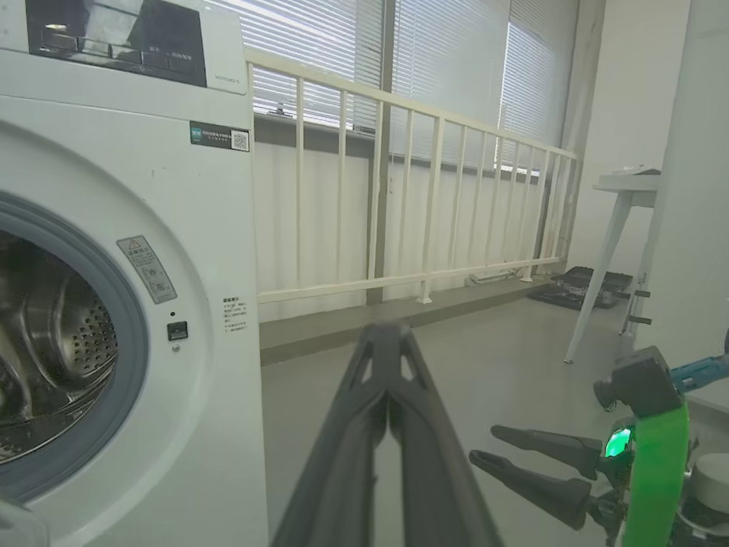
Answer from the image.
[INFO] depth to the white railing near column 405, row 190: 1.6 meters
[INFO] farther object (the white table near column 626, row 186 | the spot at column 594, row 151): The spot at column 594, row 151
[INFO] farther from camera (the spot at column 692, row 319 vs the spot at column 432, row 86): The spot at column 432, row 86
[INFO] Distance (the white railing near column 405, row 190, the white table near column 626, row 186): 0.8 meters
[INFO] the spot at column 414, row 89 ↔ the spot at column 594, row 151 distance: 1.4 meters
